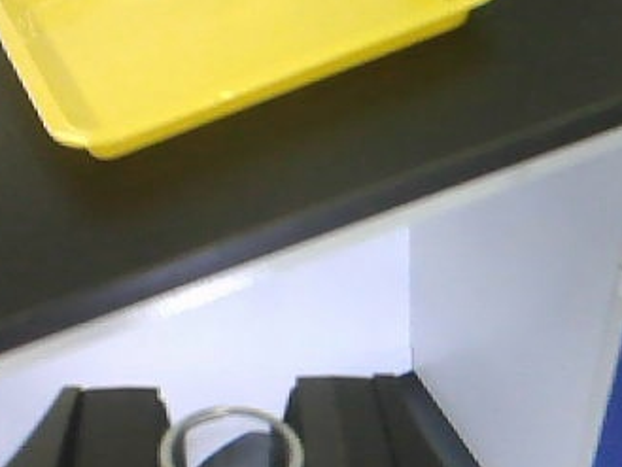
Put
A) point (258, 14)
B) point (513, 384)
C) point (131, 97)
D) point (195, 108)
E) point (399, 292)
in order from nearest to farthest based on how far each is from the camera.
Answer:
point (195, 108) < point (131, 97) < point (258, 14) < point (513, 384) < point (399, 292)

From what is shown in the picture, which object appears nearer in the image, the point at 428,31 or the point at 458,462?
the point at 428,31

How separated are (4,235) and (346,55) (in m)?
0.252

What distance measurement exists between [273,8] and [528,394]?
0.562 m

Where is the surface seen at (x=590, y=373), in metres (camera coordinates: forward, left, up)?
(0.914, -0.262, -0.132)

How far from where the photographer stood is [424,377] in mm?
1371

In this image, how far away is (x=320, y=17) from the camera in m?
0.702

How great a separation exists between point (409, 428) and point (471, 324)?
1.047m

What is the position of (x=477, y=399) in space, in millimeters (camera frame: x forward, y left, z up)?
(1215, -210, -211)

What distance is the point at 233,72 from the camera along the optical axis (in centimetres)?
66.1

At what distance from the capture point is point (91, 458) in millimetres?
100

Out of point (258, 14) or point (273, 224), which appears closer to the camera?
point (273, 224)

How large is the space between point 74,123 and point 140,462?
539mm

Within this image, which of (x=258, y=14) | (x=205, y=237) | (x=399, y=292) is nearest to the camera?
(x=205, y=237)

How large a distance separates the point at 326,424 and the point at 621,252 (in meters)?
0.731

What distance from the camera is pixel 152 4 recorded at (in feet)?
2.410

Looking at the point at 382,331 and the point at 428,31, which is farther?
the point at 382,331

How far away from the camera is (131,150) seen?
1.980 ft

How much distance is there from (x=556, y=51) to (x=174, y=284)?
309mm

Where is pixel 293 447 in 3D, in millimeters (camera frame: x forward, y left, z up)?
(103, 2, -23)

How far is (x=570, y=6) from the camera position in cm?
69.0

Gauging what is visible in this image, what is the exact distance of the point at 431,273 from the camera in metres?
1.193

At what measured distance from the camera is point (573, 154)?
62.6 cm
